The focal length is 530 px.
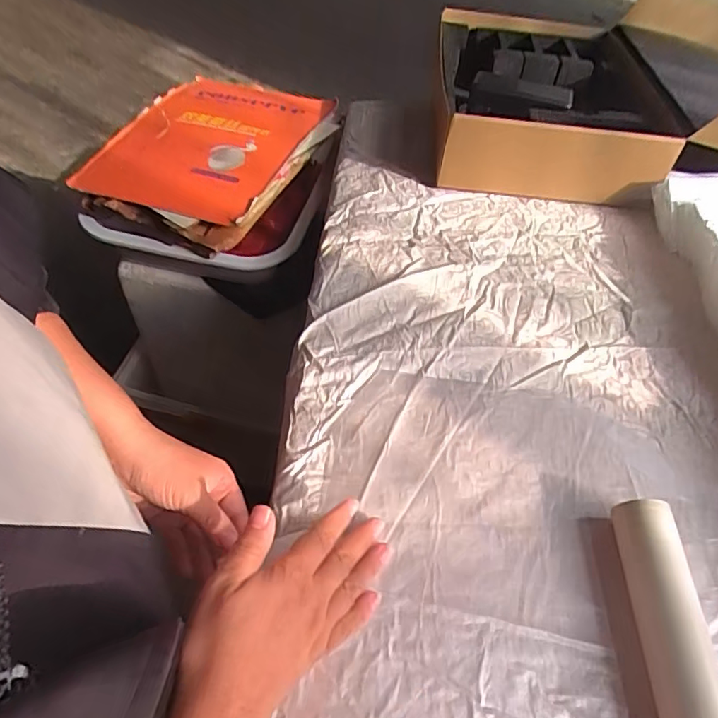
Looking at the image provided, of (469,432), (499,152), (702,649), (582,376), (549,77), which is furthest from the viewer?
(549,77)

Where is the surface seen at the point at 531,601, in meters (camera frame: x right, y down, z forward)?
(0.117, 0.165, 0.361)

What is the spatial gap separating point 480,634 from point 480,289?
31.5 centimetres

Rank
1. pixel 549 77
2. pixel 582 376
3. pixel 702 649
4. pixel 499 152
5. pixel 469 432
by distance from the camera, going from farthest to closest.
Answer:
pixel 549 77
pixel 499 152
pixel 582 376
pixel 469 432
pixel 702 649

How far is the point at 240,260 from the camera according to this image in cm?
63.4

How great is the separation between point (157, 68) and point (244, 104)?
133.0cm

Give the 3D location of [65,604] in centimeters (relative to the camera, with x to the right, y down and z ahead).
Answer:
(-12.5, 10.4, 22.5)

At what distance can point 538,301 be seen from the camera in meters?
0.529

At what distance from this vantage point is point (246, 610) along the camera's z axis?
281 mm

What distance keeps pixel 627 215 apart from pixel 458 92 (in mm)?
303

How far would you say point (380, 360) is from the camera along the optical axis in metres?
0.469

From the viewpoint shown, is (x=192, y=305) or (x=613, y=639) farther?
(x=192, y=305)

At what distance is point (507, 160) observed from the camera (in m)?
0.632

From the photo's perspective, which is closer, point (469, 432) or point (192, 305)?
point (469, 432)

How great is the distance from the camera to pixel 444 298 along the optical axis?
0.519 m

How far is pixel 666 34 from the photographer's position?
29.59 inches

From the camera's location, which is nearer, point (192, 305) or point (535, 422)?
point (535, 422)

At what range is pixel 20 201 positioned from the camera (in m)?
0.324

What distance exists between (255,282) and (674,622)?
1.809 ft

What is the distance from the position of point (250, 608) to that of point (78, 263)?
24.44 inches

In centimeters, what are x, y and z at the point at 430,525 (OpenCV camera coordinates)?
(5.2, 12.1, 38.7)

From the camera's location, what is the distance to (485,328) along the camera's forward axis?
0.497 m

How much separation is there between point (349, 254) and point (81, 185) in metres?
0.363
